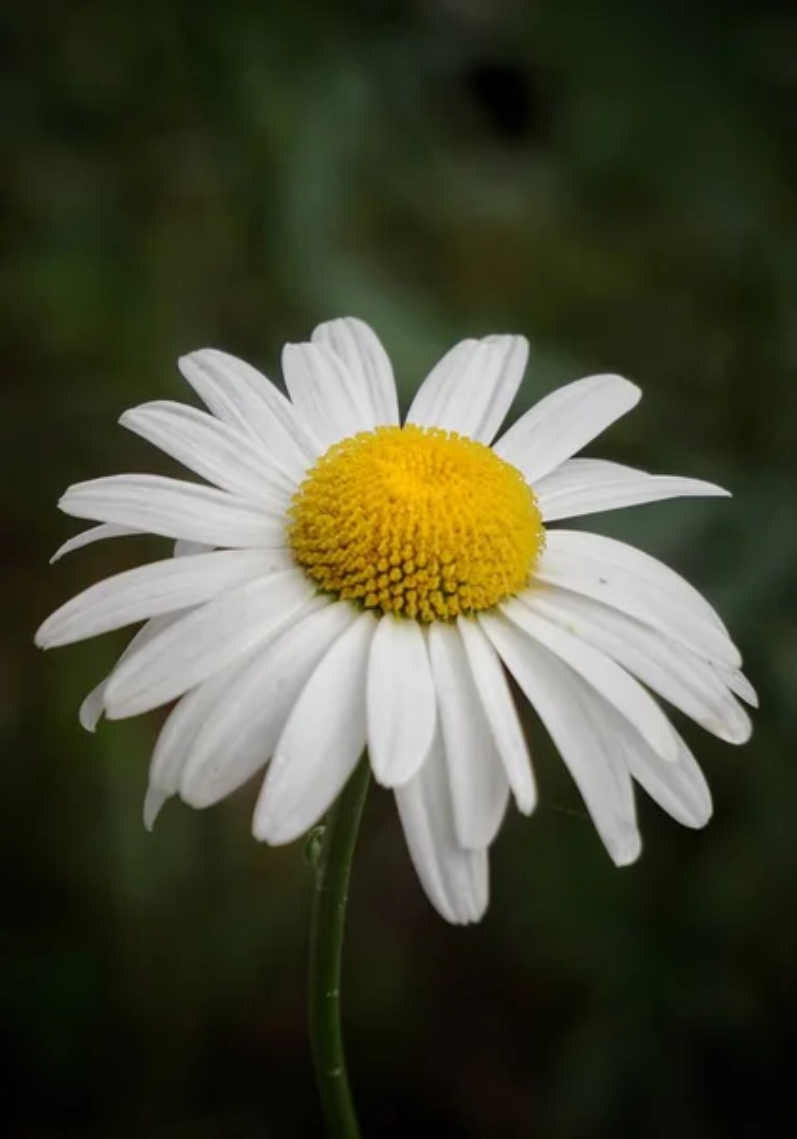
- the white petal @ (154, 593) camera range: 13 centimetres.
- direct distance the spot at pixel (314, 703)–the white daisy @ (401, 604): 1 centimetre.
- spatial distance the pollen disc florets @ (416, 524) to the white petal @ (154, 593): 2 centimetres.
